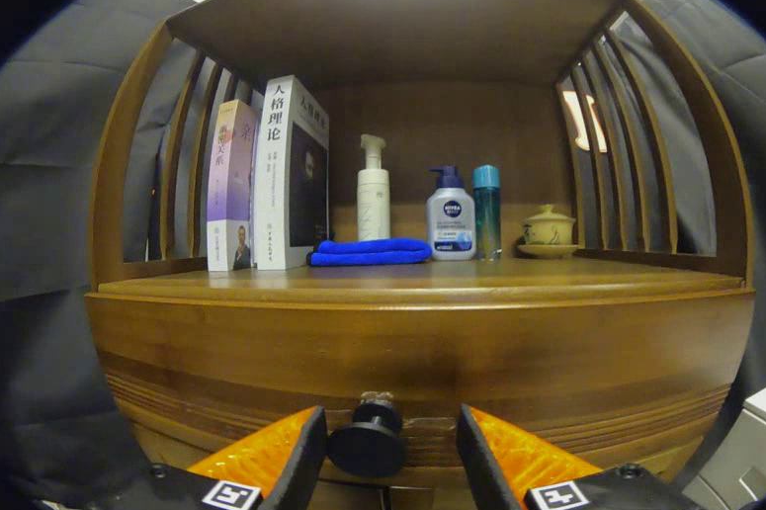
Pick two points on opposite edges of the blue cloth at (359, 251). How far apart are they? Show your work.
True span ≈ 13.0 cm
Endpoints: (311, 253), (430, 250)
Span in pixels = √((430 − 311)² + (253 − 250)²) = 119 px
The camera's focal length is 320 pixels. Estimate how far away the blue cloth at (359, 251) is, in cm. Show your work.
Depth = focal length × true span ÷ span in pixels = 320 × 13.0 ÷ 119 = 35.0 cm
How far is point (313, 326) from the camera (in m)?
0.17
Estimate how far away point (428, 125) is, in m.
0.48
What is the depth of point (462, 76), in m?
0.44
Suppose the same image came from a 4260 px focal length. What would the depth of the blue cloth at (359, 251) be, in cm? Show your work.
Depth = focal length × true span ÷ span in pixels = 4260 × 13.0 ÷ 119 = 465.4 cm
